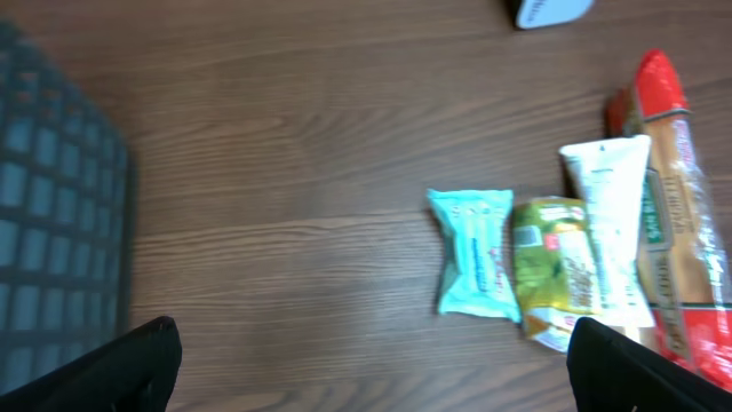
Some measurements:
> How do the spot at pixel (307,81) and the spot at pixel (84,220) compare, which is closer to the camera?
Of the spot at pixel (307,81) and the spot at pixel (84,220), the one in front from the camera's view is the spot at pixel (84,220).
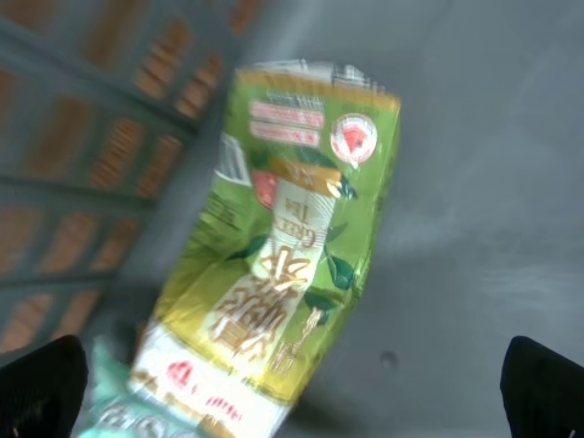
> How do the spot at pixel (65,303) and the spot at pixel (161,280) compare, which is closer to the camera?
Of the spot at pixel (65,303) and the spot at pixel (161,280), the one in front from the camera's view is the spot at pixel (65,303).
